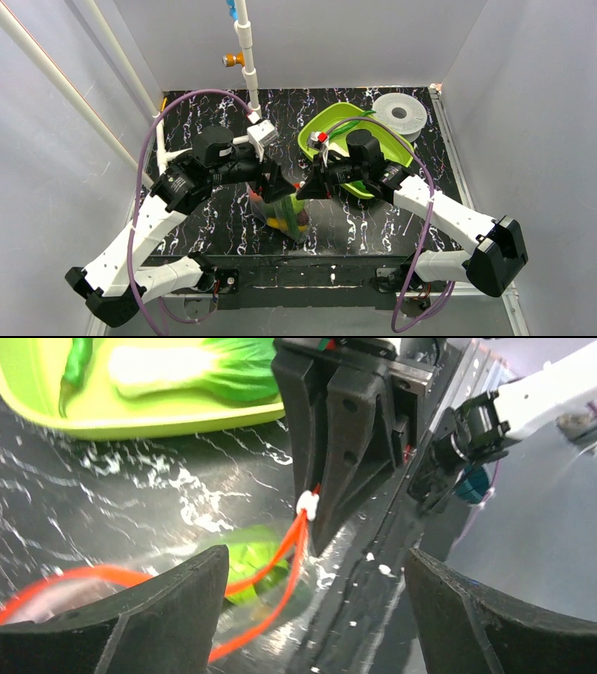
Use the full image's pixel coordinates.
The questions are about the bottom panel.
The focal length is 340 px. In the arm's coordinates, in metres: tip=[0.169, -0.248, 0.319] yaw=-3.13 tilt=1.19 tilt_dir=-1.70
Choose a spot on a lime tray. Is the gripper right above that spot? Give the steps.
Lime tray: pixel (151, 427)
Where the gripper would land: (238, 592)
Offset right in the image ≈ -0.115 m
Offset up in the image ≈ 0.171 m
Image right, in the arm's axes = (cos(yaw), sin(yaw)) = (cos(-3.13), sin(-3.13)) = (-1.000, -0.012)
Image up, in the arm's axes = (-sin(yaw), cos(yaw)) = (0.012, -1.000)
Move = offset right × image right + offset up × image up = -0.115 × (-1.000, -0.012) + 0.171 × (0.012, -1.000) = (0.117, -0.170) m
New position = tip + move = (0.169, -0.248) + (0.117, -0.170) = (0.286, -0.418) m
Distance to move = √(0.117² + (-0.170)²) = 0.206 m
Lined up (within 0.02 m)? 0.206 ≥ 0.02, so no
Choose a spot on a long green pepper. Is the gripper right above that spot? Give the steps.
Long green pepper: pixel (76, 354)
Where the gripper would land: (238, 592)
Offset right in the image ≈ -0.215 m
Offset up in the image ≈ 0.272 m
Image right, in the arm's axes = (cos(yaw), sin(yaw)) = (cos(-3.13), sin(-3.13)) = (-1.000, -0.012)
Image up, in the arm's axes = (-sin(yaw), cos(yaw)) = (0.012, -1.000)
Move = offset right × image right + offset up × image up = -0.215 × (-1.000, -0.012) + 0.272 × (0.012, -1.000) = (0.218, -0.269) m
New position = tip + move = (0.169, -0.248) + (0.218, -0.269) = (0.387, -0.517) m
Distance to move = √(0.218² + (-0.269)²) = 0.346 m
Lined up (within 0.02 m)? 0.346 ≥ 0.02, so no
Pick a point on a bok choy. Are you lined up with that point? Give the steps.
Bok choy: pixel (198, 372)
Where the gripper would land: (238, 592)
Offset right in the image ≈ -0.075 m
Offset up in the image ≈ 0.267 m
Image right, in the arm's axes = (cos(yaw), sin(yaw)) = (cos(-3.13), sin(-3.13)) = (-1.000, -0.012)
Image up, in the arm's axes = (-sin(yaw), cos(yaw)) = (0.012, -1.000)
Move = offset right × image right + offset up × image up = -0.075 × (-1.000, -0.012) + 0.267 × (0.012, -1.000) = (0.078, -0.266) m
New position = tip + move = (0.169, -0.248) + (0.078, -0.266) = (0.247, -0.514) m
Distance to move = √(0.078² + (-0.266)²) = 0.277 m
Lined up (within 0.02 m)? 0.277 ≥ 0.02, so no
